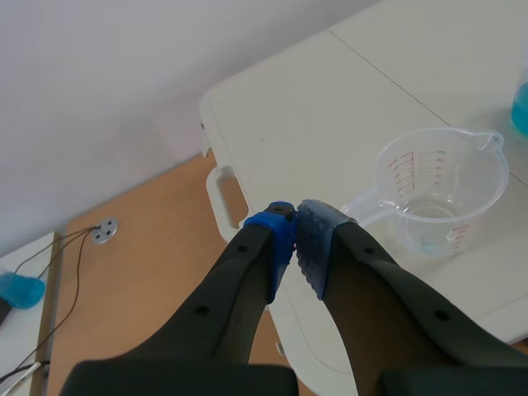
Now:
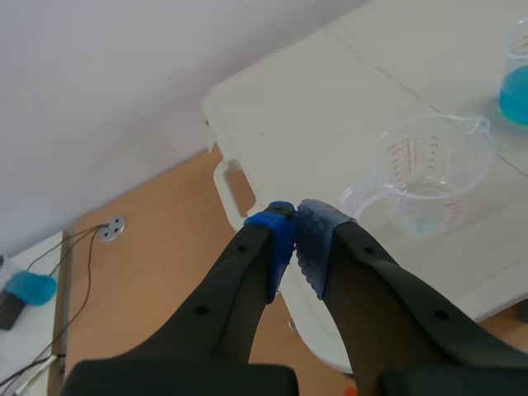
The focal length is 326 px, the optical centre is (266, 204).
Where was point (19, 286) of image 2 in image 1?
[6, 288]
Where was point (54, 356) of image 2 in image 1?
[37, 363]
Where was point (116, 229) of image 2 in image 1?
[108, 232]
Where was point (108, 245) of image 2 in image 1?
[99, 248]
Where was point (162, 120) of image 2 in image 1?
[158, 120]
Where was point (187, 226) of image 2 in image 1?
[181, 231]
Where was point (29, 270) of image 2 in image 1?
[17, 271]
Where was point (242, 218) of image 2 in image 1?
[234, 228]
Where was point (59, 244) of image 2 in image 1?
[50, 245]
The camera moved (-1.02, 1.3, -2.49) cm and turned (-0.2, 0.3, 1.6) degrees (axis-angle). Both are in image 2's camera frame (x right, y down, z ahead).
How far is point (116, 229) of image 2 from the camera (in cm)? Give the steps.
In image 1: (108, 232)
Lens distortion: small
Corrected for the turn = (108, 232) rotated by (0.2, -0.3, -1.6) degrees = (107, 235)
Shift in x = 107 - 116 = -9 px, too small to triangulate
Depth by eye: about 79.2 cm
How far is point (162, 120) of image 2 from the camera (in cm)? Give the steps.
In image 1: (158, 120)
Lens distortion: small
Corrected for the turn = (158, 120) rotated by (0.2, -0.3, -1.6) degrees = (154, 122)
Shift in x = 154 - 162 = -8 px, too small to triangulate
Depth by eye: about 76.9 cm
